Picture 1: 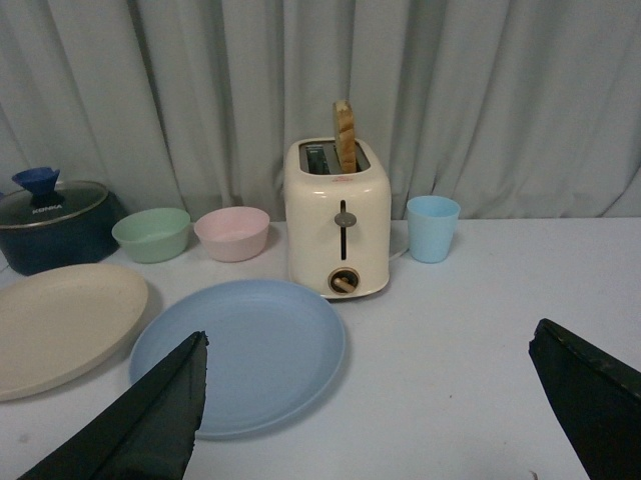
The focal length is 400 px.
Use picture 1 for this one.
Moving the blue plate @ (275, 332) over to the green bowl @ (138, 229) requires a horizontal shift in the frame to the left.
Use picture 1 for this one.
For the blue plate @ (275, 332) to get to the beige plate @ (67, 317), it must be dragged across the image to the left.
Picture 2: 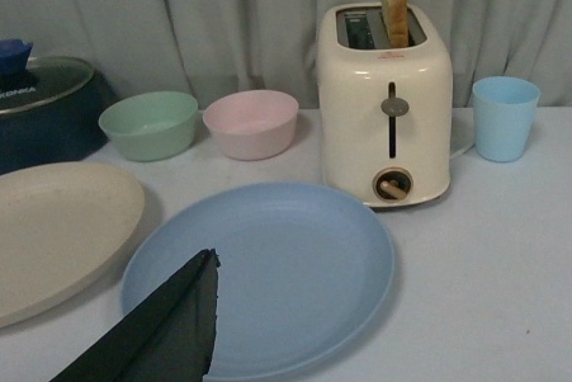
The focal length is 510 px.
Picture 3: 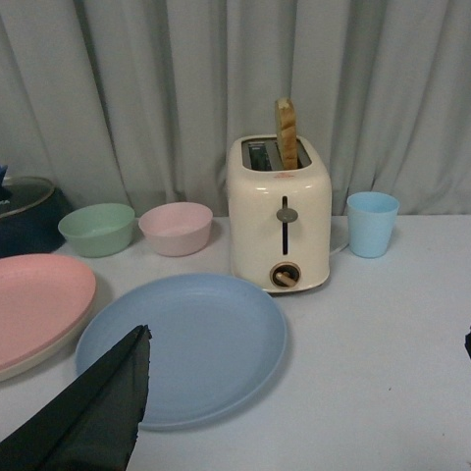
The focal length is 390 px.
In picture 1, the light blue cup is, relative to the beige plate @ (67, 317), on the right.
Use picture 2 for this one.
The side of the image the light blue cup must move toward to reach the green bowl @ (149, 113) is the left.
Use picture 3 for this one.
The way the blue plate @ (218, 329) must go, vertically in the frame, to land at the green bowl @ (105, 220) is up.
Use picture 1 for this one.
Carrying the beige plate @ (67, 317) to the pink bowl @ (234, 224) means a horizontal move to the right in the frame.
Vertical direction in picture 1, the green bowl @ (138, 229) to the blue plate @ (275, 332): down.
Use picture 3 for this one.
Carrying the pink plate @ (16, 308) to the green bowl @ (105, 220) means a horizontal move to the right in the frame.
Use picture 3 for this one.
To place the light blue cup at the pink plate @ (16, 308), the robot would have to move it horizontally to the left in the image.
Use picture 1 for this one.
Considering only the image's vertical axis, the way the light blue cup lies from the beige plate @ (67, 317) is up.
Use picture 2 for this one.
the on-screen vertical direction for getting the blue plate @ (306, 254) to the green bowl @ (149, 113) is up
